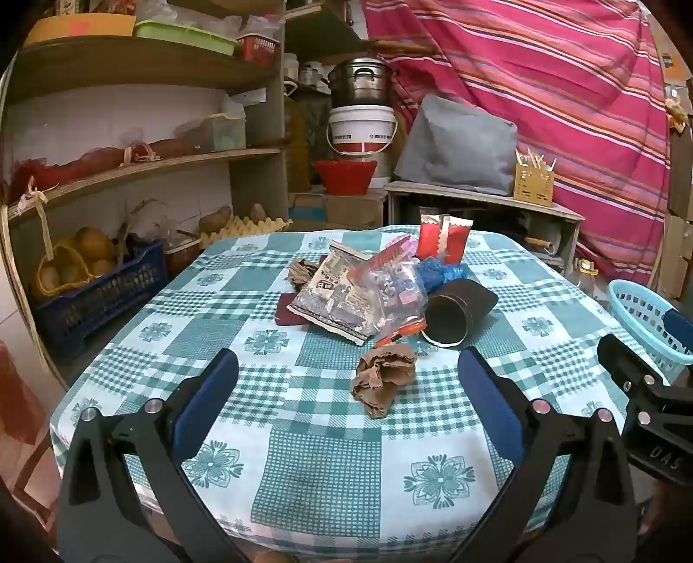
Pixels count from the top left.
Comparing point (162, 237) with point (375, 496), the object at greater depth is point (162, 237).
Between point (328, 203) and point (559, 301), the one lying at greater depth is point (328, 203).
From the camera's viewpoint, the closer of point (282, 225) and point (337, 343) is point (337, 343).
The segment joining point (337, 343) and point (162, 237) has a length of 57.0 cm.
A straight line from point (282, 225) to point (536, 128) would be 119.9 cm long.
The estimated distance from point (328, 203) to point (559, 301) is 75.5 cm.
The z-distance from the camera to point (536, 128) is 85.2 cm.
